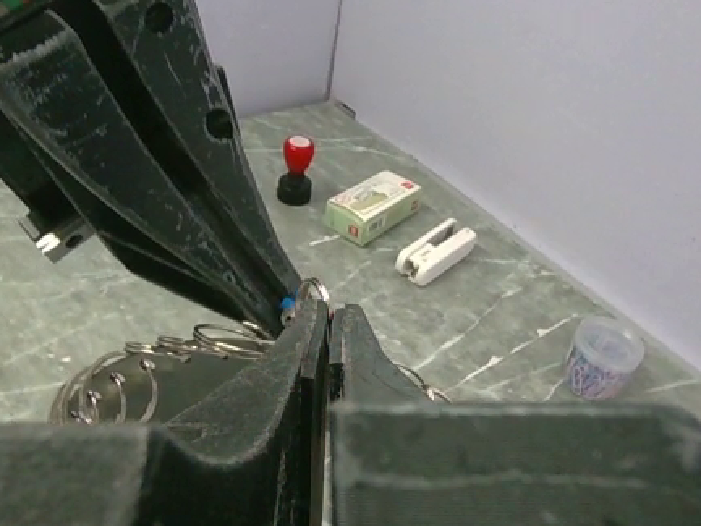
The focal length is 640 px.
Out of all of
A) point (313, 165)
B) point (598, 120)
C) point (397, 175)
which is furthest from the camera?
point (313, 165)

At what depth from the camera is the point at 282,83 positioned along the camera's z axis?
0.938 m

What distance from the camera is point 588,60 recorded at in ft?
2.095

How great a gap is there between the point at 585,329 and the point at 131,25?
20.53 inches

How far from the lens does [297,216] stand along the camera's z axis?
28.81 inches

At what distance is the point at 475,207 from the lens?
0.801 meters

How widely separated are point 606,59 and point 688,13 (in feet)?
0.291

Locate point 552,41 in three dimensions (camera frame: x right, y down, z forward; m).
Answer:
(0.215, -0.236, 0.664)

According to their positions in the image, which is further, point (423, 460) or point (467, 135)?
point (467, 135)

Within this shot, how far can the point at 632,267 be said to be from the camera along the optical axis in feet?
2.220

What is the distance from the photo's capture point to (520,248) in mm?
745

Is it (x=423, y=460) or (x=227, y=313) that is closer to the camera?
(x=423, y=460)

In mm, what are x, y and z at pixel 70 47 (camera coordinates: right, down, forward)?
(-63, -48, 141)

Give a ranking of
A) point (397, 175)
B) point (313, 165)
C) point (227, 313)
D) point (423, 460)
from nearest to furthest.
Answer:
point (423, 460) < point (227, 313) < point (397, 175) < point (313, 165)

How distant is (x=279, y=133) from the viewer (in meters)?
0.872

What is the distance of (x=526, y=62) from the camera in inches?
27.41

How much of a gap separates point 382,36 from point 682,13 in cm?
41.3

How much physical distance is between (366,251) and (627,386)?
11.56 inches

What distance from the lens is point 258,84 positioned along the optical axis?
91.1 centimetres

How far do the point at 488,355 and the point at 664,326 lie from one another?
21.1 cm

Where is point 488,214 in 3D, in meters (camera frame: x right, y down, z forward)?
(0.172, -0.061, 0.795)

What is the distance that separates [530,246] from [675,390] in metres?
0.226

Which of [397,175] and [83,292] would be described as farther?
[397,175]
